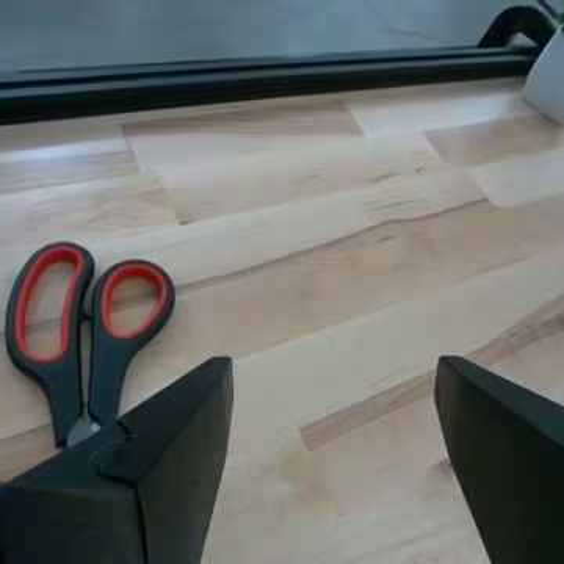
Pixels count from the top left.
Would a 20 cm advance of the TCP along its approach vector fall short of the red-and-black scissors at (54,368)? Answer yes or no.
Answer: no
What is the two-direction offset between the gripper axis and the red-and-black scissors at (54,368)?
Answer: left 11.5 cm / down 5.4 cm
